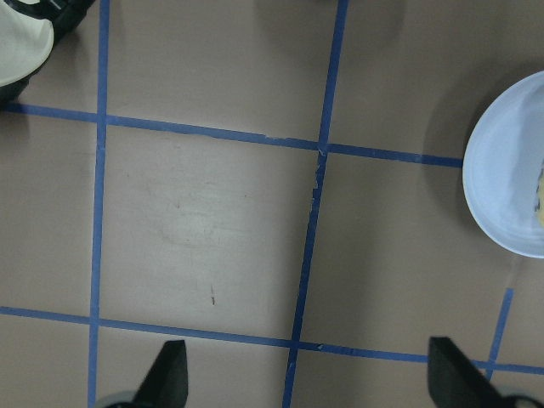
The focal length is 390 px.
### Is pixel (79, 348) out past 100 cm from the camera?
no

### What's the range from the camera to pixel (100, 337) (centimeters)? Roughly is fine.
about 48 cm

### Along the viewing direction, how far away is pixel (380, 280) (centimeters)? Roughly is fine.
about 46 cm

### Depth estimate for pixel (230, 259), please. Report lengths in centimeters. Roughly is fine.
about 46 cm

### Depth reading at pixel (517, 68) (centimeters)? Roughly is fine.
about 41 cm

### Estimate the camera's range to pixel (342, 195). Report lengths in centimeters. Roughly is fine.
about 44 cm

